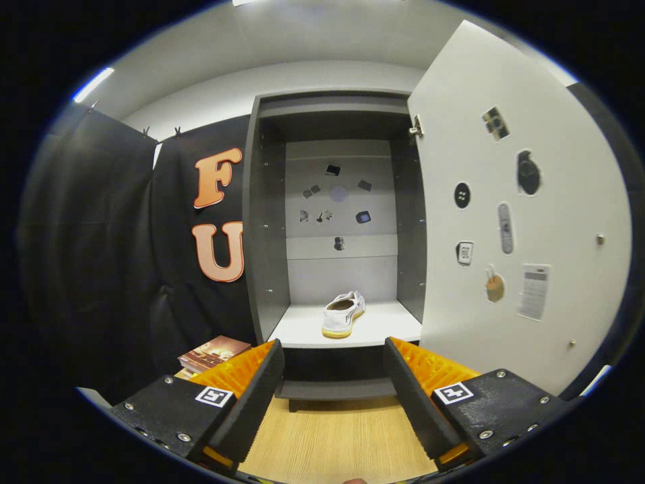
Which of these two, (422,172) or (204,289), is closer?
(422,172)

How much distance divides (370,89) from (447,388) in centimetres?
54.8

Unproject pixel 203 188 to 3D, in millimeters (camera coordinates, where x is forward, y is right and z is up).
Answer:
(813, -507, 262)

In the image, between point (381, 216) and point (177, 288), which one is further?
point (177, 288)

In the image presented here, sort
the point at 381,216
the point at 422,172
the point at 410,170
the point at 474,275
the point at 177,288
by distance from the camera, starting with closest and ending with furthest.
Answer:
the point at 474,275 → the point at 422,172 → the point at 410,170 → the point at 381,216 → the point at 177,288

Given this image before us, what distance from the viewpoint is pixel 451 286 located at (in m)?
0.303

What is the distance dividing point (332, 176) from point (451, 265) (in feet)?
1.628

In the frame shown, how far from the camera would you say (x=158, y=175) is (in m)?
0.793

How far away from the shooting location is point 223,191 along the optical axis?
81.6 centimetres

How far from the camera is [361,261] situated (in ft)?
2.221

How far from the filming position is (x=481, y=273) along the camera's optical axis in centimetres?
23.2

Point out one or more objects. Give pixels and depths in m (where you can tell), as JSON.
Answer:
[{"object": "book", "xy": [213, 354], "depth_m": 0.597}, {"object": "black cloth wall", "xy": [121, 269]}, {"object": "wooden floor", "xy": [336, 437]}]

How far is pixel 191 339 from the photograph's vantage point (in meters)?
0.815

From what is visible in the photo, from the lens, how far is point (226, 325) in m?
0.836

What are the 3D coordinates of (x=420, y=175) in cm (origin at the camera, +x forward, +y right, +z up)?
(42.2, 20.9, 16.8)

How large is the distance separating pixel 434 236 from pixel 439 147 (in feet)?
0.614

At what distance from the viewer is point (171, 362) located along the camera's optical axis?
69.7 cm

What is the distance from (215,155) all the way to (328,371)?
1.013 metres
